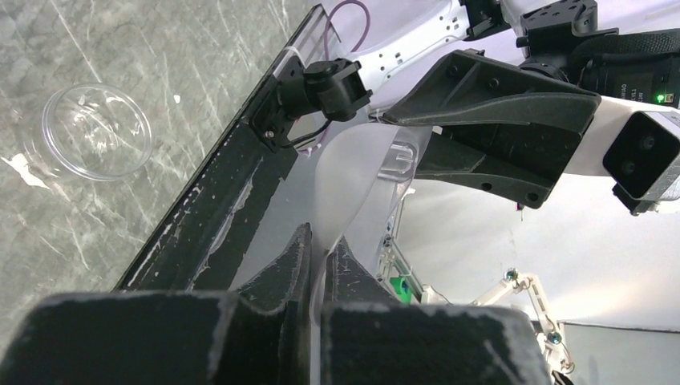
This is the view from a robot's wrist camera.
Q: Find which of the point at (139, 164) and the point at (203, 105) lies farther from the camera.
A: The point at (203, 105).
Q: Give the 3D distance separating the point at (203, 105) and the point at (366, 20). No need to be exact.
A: 471 mm.
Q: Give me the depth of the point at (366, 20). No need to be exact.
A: 760 mm.
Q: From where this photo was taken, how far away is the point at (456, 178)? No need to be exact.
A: 246 mm.
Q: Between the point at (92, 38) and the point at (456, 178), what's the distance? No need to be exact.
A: 376 mm.
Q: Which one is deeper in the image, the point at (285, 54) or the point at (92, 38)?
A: The point at (285, 54).
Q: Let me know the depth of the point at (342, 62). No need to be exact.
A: 505 mm.
